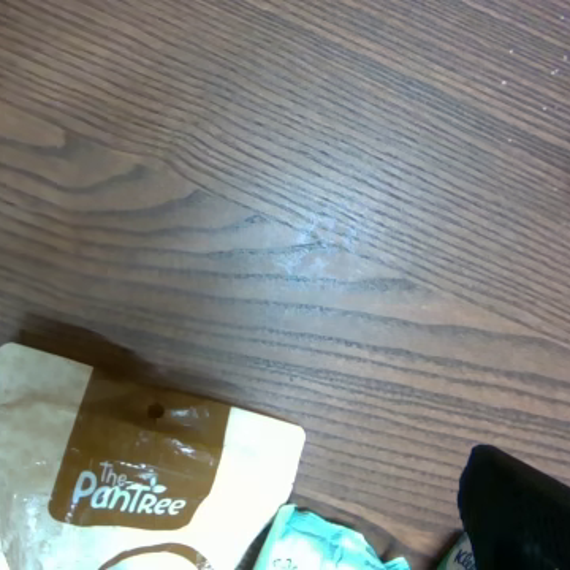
(1) What lateral and vertical jog brings the TCP onto the line toward the brown snack pouch in centimetres? No need to be exact. Format: JSON Count right and down as positive.
Solution: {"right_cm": -3, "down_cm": 10}
